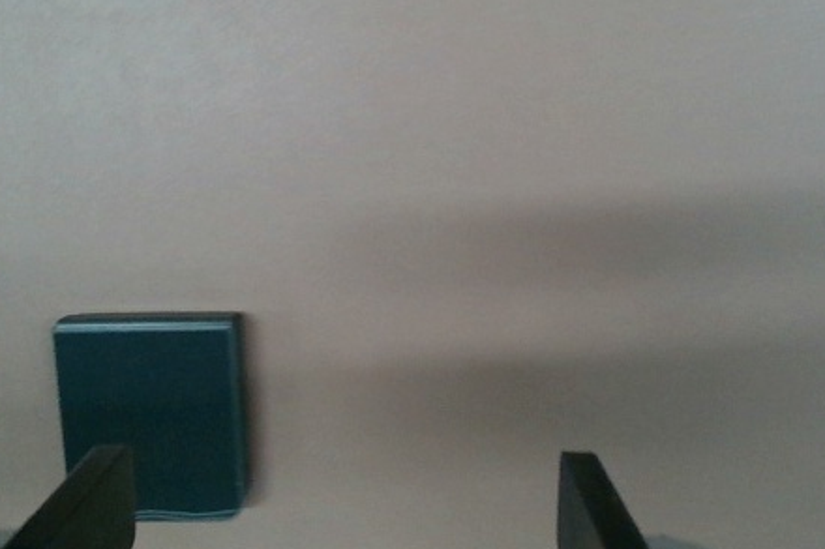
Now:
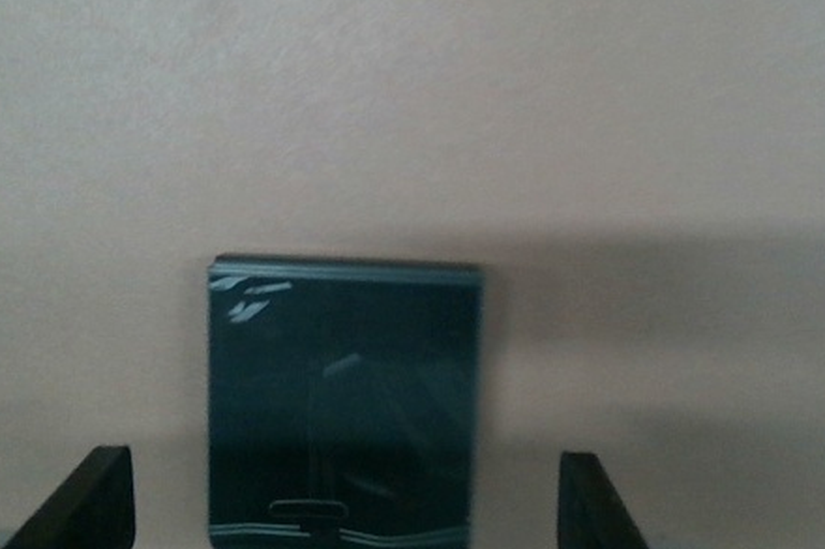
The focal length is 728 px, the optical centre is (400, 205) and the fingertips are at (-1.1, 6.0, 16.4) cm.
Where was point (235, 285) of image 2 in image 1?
[74, 338]
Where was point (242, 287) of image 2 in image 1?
[79, 341]
